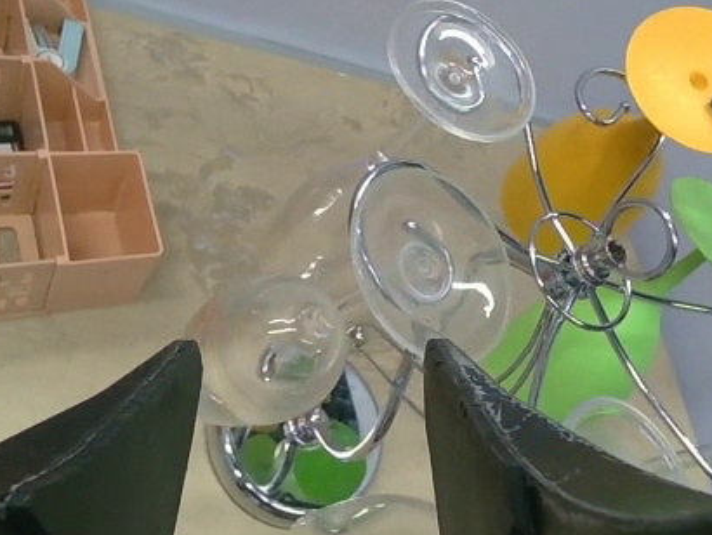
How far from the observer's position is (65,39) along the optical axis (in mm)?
536

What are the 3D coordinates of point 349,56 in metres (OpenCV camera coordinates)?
(-0.007, -0.242, 0.767)

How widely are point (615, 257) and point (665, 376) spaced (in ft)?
1.968

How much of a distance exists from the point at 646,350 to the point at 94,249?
1.320 feet

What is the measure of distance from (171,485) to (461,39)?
22.1cm

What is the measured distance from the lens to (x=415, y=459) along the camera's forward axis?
0.593 m

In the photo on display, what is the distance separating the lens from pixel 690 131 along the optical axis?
29.1 centimetres

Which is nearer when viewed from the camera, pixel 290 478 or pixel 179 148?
pixel 290 478

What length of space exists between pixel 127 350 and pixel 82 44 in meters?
0.264

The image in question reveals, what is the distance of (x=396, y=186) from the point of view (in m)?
0.233

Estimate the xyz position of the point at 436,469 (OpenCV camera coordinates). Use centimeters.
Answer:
(1.5, 3.8, 12.9)

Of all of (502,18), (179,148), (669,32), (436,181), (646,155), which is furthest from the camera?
(502,18)

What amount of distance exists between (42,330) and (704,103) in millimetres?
443

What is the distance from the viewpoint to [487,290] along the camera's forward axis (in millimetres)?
235

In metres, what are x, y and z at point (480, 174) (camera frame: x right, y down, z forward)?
(0.146, -0.110, 0.795)

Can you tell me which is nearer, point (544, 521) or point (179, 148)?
point (544, 521)

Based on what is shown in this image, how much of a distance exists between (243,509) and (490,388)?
43.5 centimetres

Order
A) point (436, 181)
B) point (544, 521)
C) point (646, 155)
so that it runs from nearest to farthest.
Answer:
point (544, 521) → point (436, 181) → point (646, 155)

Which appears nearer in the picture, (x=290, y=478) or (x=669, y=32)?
(x=669, y=32)

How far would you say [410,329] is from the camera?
0.214 meters

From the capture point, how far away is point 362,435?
1.854ft

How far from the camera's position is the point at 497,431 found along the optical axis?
0.094 metres

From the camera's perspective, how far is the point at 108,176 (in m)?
0.500
